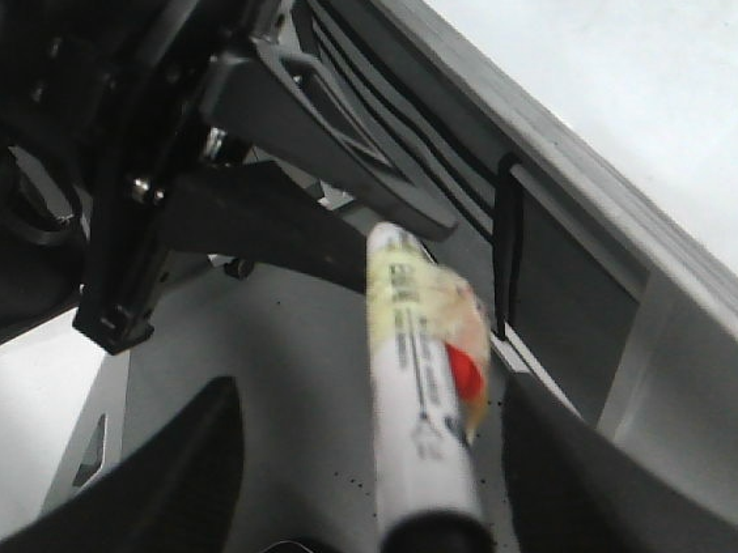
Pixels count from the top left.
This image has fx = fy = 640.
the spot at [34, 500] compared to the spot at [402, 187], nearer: The spot at [402, 187].
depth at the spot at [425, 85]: 54.9 cm.
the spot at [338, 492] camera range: 112.4 cm.
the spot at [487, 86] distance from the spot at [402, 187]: 20.9 cm.
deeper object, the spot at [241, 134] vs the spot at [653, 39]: The spot at [653, 39].
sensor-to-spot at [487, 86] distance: 35.7 cm.
